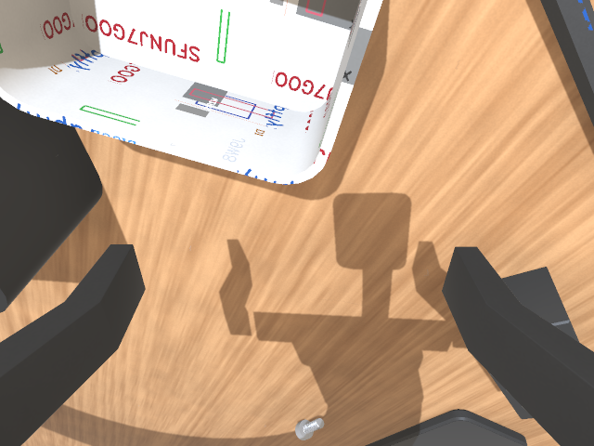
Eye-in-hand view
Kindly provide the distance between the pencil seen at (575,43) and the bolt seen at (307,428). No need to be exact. 33 cm.
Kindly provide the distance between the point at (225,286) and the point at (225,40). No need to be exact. 14 cm.
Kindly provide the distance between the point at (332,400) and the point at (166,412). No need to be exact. 18 cm.
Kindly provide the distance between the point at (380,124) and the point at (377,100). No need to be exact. 1 cm.
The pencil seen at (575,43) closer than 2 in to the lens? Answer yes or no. No.
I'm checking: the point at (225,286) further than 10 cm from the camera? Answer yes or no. Yes.
